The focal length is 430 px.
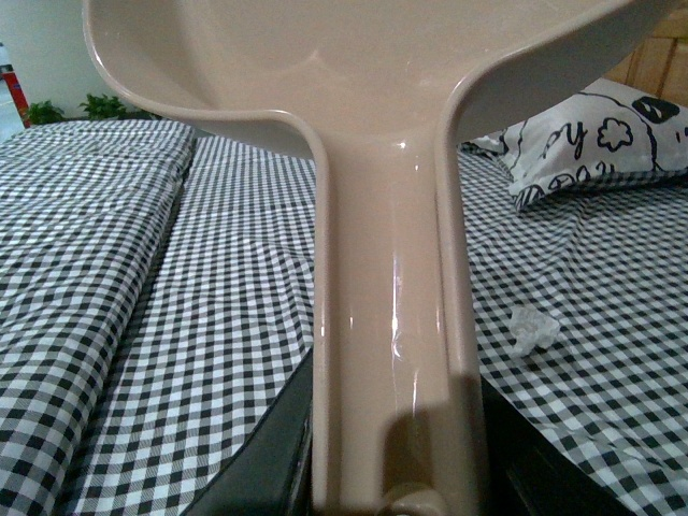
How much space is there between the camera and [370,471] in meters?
0.069

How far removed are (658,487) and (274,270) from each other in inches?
20.56

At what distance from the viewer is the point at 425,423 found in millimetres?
70

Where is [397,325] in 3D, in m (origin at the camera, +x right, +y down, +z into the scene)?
(0.010, 0.011, 0.079)

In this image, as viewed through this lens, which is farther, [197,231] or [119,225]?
[197,231]

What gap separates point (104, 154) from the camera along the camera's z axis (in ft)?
3.270

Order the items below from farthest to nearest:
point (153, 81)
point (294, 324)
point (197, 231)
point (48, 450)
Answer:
point (197, 231) > point (294, 324) > point (48, 450) > point (153, 81)

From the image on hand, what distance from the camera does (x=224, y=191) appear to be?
100.5 centimetres

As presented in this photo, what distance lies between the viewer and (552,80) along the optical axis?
0.099 meters

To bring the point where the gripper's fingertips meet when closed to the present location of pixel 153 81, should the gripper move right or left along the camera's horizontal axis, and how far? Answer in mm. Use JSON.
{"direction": "left", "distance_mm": 79}

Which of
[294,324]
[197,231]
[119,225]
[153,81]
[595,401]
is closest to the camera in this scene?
[153,81]

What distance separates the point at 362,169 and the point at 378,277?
2.7 centimetres

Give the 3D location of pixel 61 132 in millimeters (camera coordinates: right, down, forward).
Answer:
(-846, -396, 1278)

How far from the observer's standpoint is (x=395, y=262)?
8.6 cm

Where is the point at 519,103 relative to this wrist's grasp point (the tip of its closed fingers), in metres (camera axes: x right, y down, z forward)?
(0.034, -0.060, 0.002)

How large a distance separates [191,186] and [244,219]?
0.910ft

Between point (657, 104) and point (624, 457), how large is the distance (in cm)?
75.7

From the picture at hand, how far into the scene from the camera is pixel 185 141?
122.5cm

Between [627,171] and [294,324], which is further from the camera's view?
[627,171]

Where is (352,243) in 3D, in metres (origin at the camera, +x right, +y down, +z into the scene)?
(0.002, -0.004, 0.087)

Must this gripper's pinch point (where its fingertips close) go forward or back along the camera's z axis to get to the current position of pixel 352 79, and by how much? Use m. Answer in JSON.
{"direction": "forward", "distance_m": 0.069}

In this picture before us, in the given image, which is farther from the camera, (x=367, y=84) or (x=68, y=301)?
(x=68, y=301)

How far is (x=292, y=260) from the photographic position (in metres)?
0.693

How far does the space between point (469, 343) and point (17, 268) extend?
646 millimetres

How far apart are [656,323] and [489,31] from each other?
0.498 metres

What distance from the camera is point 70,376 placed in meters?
0.396

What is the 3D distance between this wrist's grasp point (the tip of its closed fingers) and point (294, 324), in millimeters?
448
